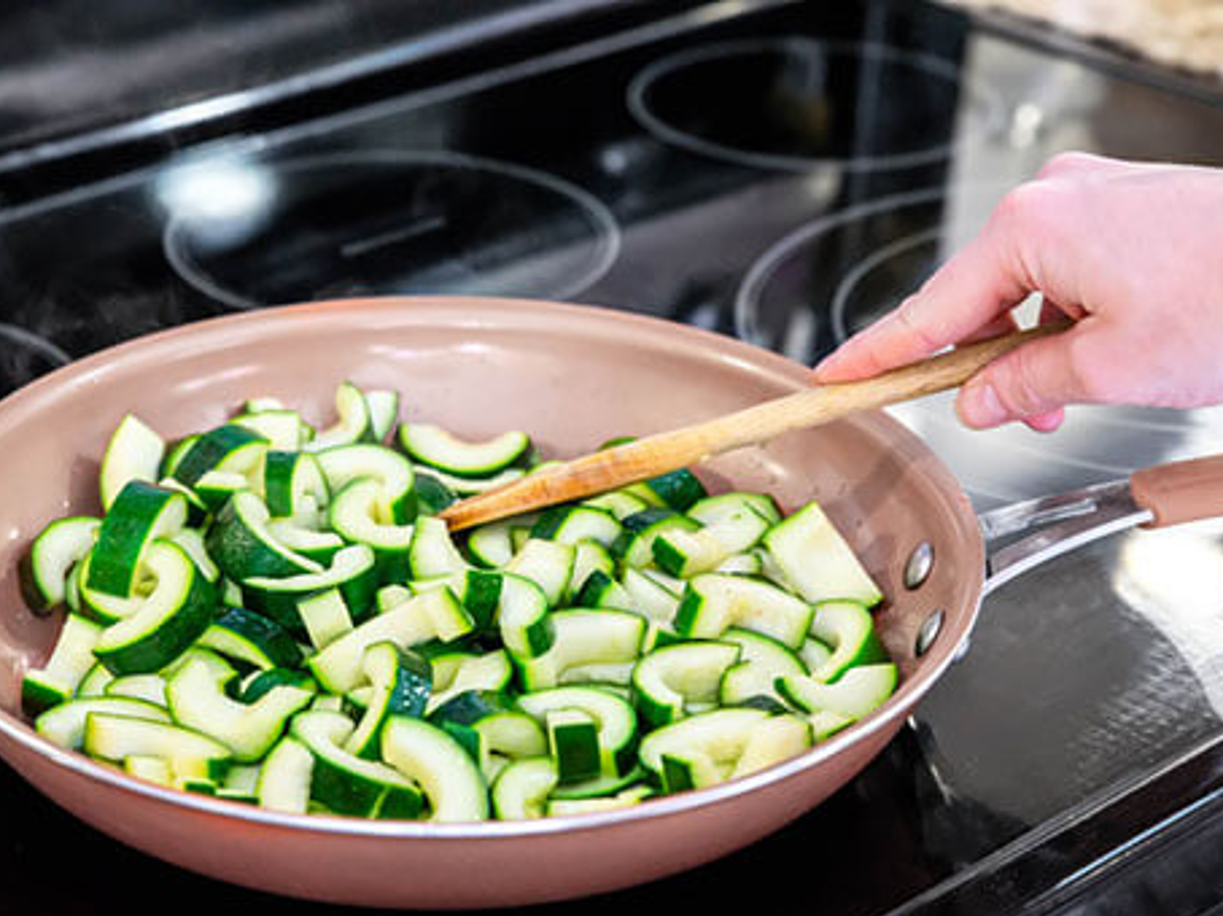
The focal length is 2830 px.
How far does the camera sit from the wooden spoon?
roughly 761 mm
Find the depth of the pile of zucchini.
roughly 736 mm
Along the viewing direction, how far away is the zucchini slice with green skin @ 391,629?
roughly 733 mm
